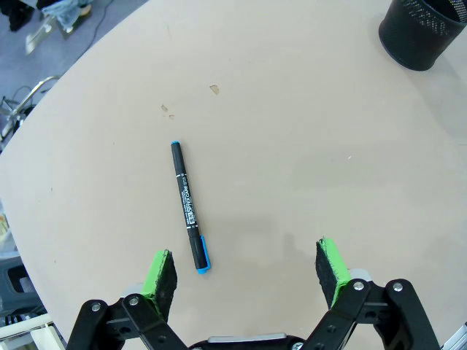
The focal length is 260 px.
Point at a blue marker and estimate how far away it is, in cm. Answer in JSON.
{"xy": [188, 205], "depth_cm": 24.9}
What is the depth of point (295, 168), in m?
0.24
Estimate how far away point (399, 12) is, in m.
0.18
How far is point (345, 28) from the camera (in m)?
0.25
